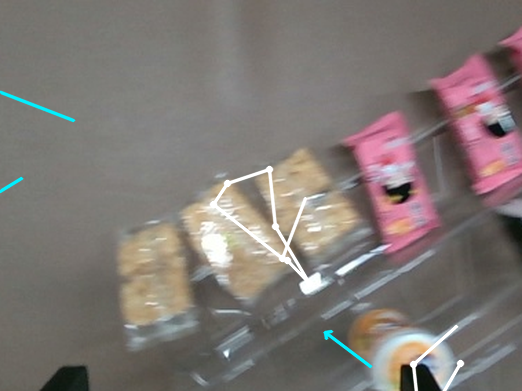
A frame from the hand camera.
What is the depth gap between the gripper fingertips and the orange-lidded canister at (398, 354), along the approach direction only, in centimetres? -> 22.3
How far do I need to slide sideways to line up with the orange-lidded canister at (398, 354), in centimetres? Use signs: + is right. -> +9.3
